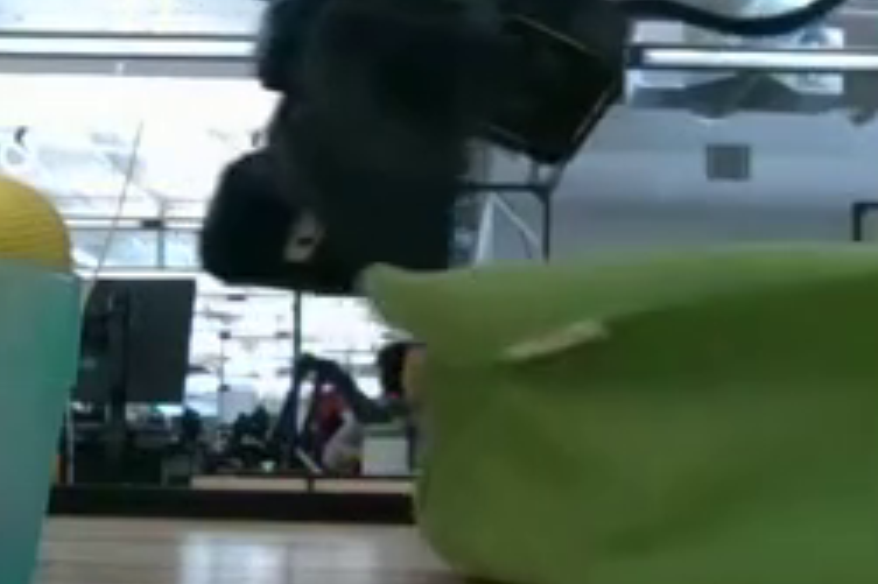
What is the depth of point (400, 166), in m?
0.294
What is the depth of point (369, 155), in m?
0.289
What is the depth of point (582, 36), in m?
0.340
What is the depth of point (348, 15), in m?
0.284
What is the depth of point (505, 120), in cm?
36.8
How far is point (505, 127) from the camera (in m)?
0.370
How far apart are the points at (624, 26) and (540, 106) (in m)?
0.035
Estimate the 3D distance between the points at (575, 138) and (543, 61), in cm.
3.3
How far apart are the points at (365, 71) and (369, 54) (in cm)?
0.5
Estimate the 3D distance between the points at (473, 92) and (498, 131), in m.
0.064
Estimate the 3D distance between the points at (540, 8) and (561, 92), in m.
0.028
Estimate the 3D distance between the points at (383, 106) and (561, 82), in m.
0.075
